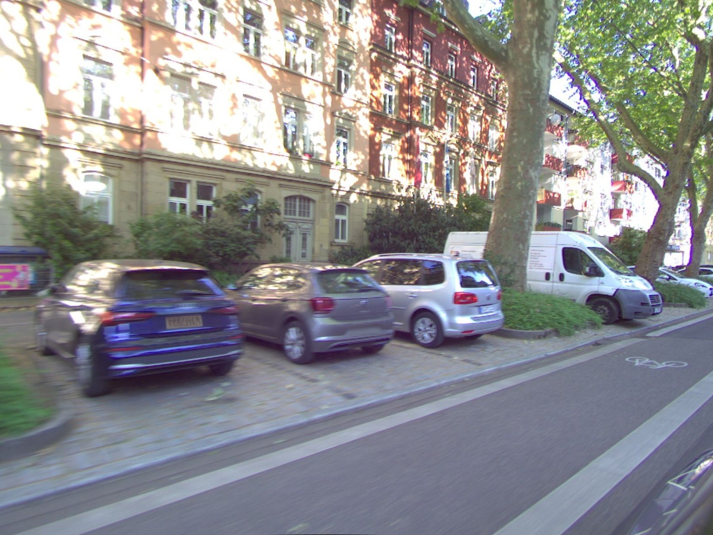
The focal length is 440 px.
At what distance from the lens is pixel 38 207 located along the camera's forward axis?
35.9 ft

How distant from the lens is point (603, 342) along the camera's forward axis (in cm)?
934

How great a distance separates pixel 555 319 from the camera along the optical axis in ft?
31.6

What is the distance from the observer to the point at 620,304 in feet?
38.3

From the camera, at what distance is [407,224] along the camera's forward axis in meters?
21.2

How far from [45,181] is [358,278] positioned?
38.7ft

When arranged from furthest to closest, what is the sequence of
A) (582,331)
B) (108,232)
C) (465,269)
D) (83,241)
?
(108,232) → (83,241) → (582,331) → (465,269)

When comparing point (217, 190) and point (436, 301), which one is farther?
point (217, 190)

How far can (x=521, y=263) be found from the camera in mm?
11197

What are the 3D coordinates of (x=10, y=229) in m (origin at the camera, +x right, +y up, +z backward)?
(-10.51, 1.11, -12.74)

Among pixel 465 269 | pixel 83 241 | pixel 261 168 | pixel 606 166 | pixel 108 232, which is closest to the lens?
pixel 465 269

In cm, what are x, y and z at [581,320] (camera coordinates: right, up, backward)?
(488, -112, -1001)

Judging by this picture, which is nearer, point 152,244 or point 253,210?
point 152,244

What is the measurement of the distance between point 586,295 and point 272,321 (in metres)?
9.19

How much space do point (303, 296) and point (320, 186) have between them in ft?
47.1

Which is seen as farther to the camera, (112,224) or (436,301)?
(112,224)

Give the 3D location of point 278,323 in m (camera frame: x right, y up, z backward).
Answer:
(-1.19, -0.82, -6.70)

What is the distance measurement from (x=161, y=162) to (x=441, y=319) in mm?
12000

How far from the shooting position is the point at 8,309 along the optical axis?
33.0 feet

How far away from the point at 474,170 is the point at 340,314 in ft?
68.4

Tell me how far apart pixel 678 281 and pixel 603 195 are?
99.3 ft

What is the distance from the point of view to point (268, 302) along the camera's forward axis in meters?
6.98

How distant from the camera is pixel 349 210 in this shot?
22.5m
